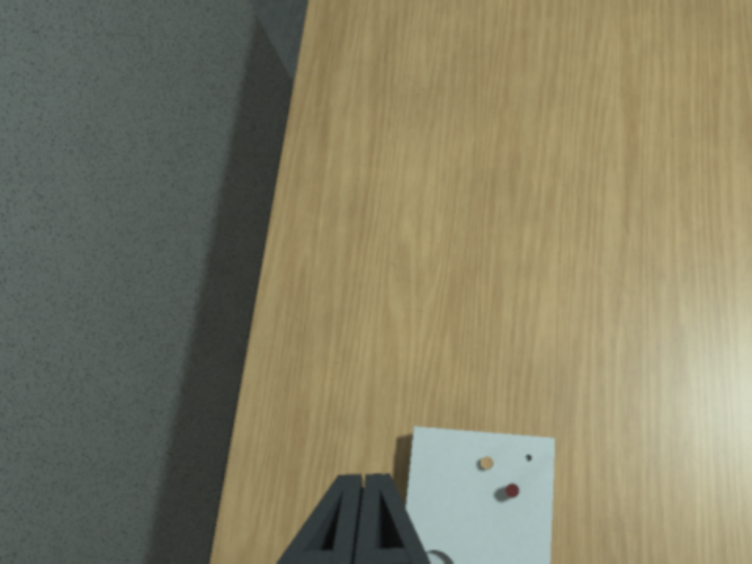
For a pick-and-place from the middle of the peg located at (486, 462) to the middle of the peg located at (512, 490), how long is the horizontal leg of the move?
2.3cm

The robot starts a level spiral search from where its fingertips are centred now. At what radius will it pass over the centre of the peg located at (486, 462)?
2.5cm

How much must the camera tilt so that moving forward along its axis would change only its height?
21 degrees

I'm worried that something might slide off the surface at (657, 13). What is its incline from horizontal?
0 degrees

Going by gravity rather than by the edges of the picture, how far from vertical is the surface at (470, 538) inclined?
90 degrees

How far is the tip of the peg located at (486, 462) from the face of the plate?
0.7cm

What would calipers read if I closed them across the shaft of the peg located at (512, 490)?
0.8cm

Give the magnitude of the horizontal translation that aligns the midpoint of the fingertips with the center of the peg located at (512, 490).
2.6cm

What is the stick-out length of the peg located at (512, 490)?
1.5cm

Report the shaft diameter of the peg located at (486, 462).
0.8cm

